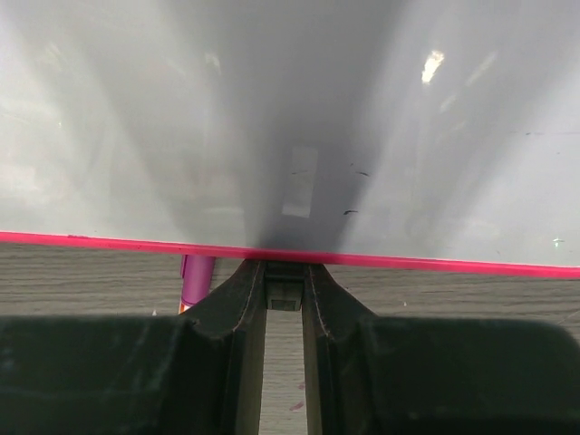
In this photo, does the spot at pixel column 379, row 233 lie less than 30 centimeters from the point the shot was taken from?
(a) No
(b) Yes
b

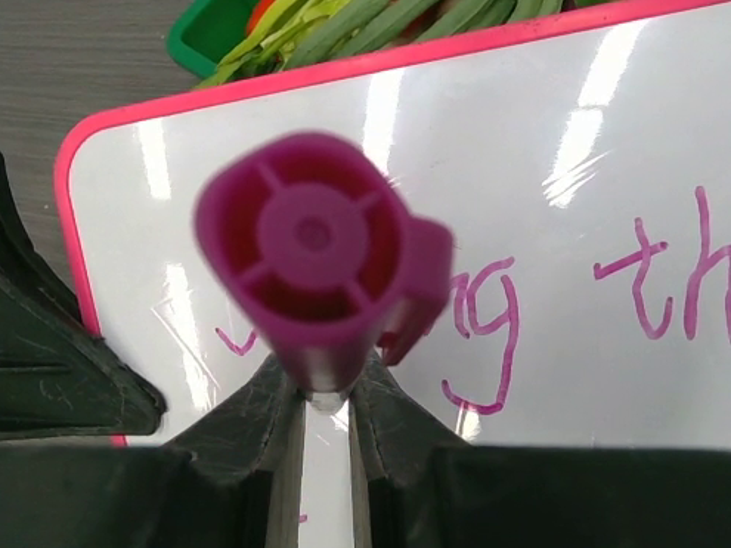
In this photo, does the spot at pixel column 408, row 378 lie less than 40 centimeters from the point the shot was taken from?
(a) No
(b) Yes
b

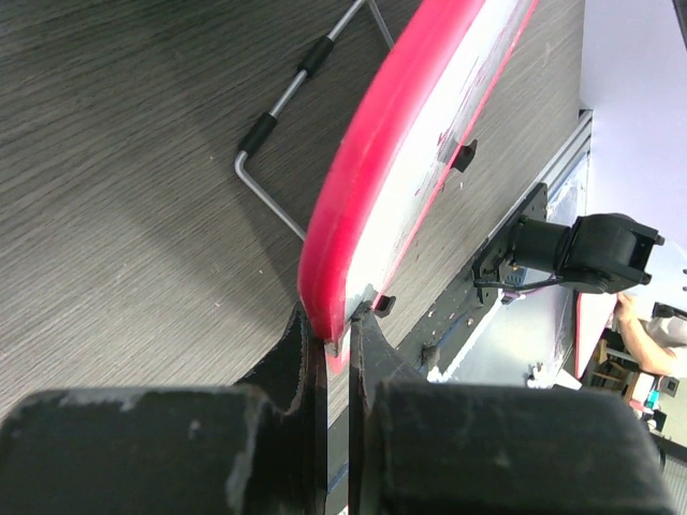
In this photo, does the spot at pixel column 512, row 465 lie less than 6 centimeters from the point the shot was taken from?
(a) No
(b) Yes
b

